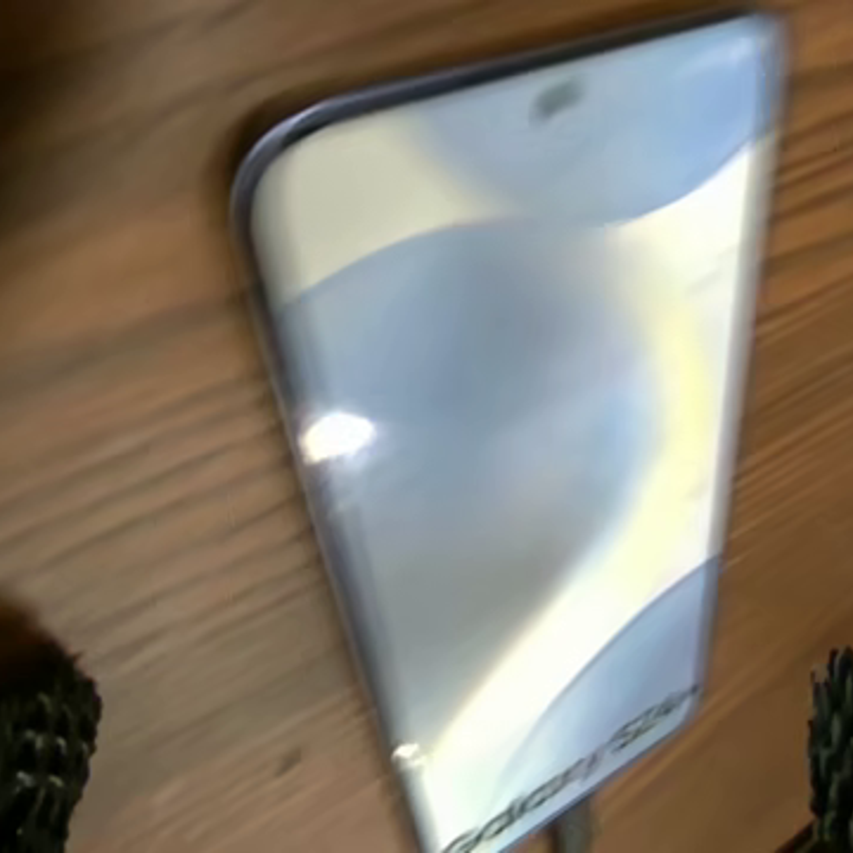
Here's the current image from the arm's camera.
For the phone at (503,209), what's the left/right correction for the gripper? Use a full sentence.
With respect to the gripper tips, the lateral displacement of the phone at (503,209) is 0.7 cm to the right.
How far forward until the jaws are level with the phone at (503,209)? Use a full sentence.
Moving straight along its axis, the tool tip reaches the level of the phone at (503,209) after 3.1 cm.
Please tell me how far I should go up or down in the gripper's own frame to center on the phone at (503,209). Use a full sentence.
Relative to where the jaws point in the wrist view, the phone at (503,209) is 5.4 cm up.
